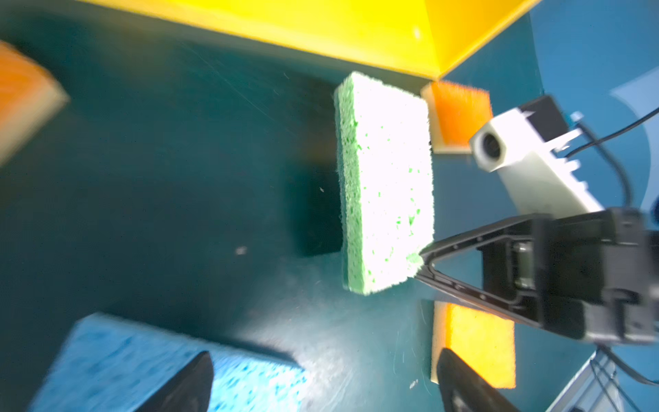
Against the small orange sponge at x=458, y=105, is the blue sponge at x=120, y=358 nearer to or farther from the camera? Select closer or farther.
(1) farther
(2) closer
2
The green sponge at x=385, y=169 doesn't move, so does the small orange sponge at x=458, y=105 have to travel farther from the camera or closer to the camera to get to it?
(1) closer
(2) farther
1
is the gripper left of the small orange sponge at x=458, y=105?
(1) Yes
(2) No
1
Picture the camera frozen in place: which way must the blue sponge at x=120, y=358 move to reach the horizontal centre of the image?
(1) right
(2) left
1
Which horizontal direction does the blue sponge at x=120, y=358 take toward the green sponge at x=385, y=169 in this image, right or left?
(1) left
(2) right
2
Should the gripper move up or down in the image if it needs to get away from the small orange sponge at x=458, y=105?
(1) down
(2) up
1
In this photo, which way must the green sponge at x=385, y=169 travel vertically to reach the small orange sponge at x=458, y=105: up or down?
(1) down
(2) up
2
